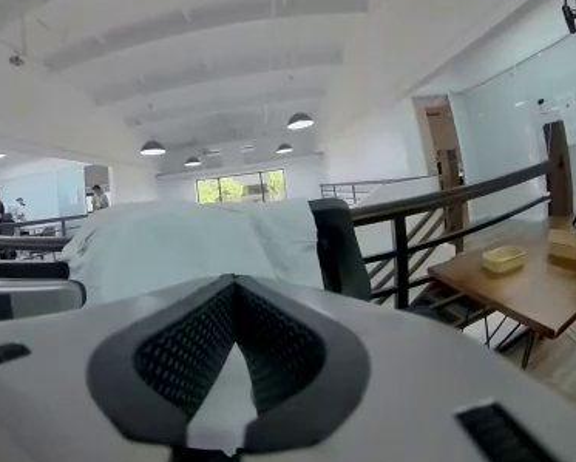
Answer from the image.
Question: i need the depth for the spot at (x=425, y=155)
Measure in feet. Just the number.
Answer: 13.2

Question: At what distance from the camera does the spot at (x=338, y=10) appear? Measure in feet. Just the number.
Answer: 8.8

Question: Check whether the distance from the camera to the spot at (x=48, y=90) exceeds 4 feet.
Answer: Yep.

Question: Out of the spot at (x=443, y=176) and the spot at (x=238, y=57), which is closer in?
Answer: spot at (x=443, y=176)

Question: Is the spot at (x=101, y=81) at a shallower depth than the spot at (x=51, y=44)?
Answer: Nope.

